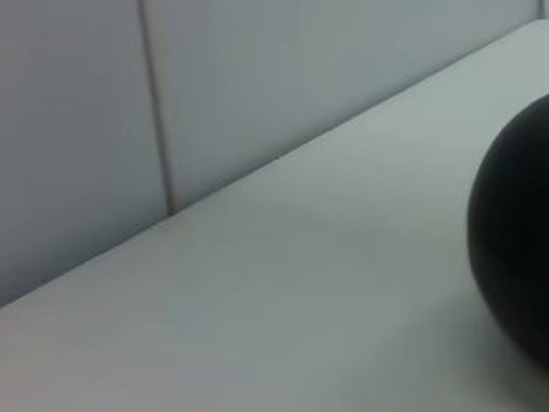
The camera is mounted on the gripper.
I'd like to know the distance between pixel (541, 357) and pixel (350, 325). Answer in millimeters.
Roughly 83 millimetres.
If you measured from the camera, how much farther would pixel (340, 174) be than pixel (350, 325)? Answer in millimeters.
Roughly 141 millimetres.
Give me the range from the camera to pixel (541, 357). Answer in millimeters.
Roughly 337 millimetres.
Tell me the distance from the viewpoint to pixel (86, 368). Answer in millimeters.
Roughly 392 millimetres.
